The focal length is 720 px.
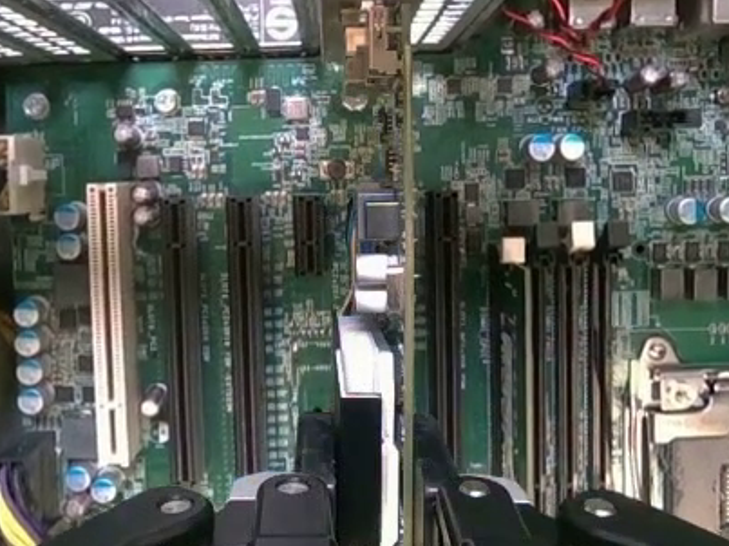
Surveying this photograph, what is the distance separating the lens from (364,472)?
0.146 meters

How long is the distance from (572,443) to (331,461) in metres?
0.120

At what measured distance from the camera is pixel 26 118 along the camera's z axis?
0.212m

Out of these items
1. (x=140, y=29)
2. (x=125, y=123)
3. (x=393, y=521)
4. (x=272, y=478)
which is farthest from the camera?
(x=125, y=123)

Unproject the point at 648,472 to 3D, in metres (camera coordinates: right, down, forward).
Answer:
(0.089, 0.062, 0.235)

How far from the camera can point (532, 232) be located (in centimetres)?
22.1

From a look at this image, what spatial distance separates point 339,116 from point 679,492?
15.9 cm

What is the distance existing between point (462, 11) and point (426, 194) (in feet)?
0.203

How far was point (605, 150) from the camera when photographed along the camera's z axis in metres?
0.223

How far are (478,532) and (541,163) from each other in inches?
5.61

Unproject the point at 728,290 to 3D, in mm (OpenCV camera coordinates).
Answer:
(110, 5, 224)

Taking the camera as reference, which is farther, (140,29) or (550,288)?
(550,288)

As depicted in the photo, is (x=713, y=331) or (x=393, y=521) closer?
(x=393, y=521)

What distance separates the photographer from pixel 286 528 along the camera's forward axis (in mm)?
102

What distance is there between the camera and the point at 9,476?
0.658 feet

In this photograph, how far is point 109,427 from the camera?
21.3 cm

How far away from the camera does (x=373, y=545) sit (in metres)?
0.151

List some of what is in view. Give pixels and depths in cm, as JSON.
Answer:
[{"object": "motherboard", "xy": [606, 138], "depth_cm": 22.2}]
